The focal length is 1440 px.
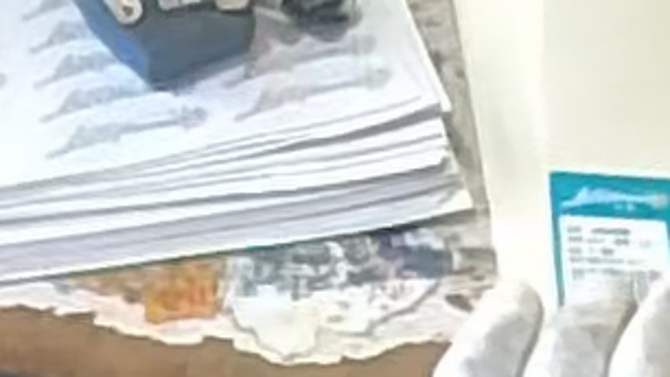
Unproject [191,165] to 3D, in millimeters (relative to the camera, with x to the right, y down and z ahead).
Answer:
(-42, -7, 427)

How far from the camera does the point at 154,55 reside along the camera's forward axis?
44.3 cm

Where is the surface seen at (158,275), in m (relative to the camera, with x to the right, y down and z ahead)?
(-0.051, 0.025, 0.417)

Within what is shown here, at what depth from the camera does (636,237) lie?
42.7cm

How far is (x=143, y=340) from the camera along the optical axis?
0.404 m

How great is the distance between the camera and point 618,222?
43.0 cm

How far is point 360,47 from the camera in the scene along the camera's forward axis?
455 mm

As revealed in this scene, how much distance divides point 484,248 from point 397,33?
0.076 m

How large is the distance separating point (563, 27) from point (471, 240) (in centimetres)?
7.6

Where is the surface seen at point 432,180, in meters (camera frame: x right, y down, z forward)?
(0.028, -0.002, 0.430)

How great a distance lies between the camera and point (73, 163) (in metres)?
0.427

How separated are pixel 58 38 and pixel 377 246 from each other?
0.411 feet

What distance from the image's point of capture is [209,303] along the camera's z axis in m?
0.411

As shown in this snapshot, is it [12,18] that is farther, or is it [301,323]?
[12,18]

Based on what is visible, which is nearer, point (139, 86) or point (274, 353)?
point (274, 353)

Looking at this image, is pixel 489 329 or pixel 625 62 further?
pixel 625 62

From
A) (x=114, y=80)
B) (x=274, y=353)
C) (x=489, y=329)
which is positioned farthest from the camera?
(x=114, y=80)

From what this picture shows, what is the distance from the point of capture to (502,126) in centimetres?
44.7

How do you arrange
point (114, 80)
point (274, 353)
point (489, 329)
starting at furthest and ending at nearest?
point (114, 80) > point (274, 353) > point (489, 329)

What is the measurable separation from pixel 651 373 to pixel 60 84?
0.654 feet

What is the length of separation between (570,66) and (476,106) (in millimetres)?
31

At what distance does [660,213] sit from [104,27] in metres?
0.177

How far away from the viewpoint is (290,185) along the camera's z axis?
42.8 cm
